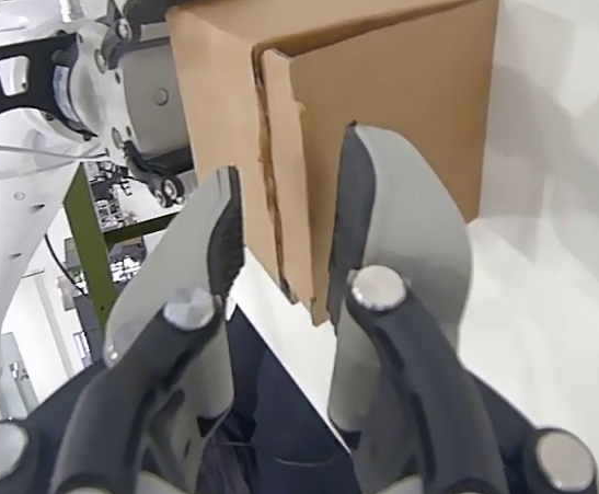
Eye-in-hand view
the depth at pixel (136,313)? Use metres. No need to be exact.
Answer:
0.09
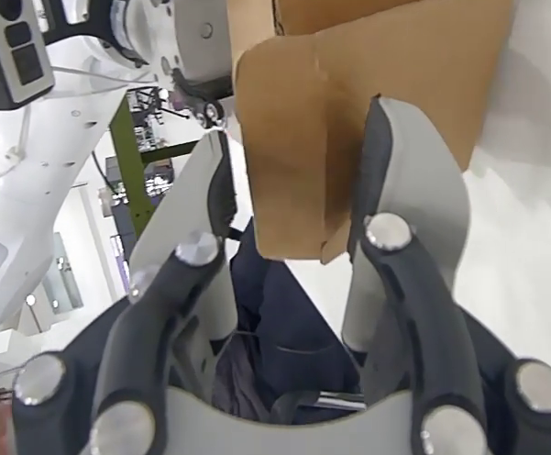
the depth at pixel (34,269)? Use metres. No need to be exact.
Answer:
0.44
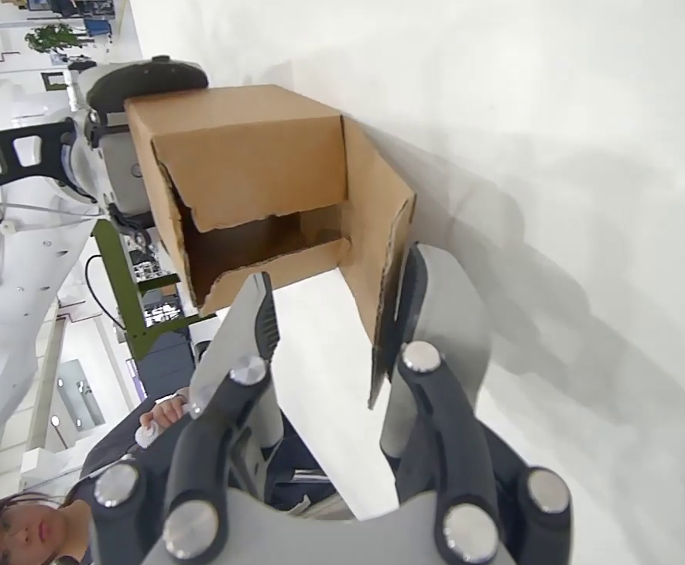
the depth at pixel (529,24)? Use metres. No need to be exact.
Answer:
0.08
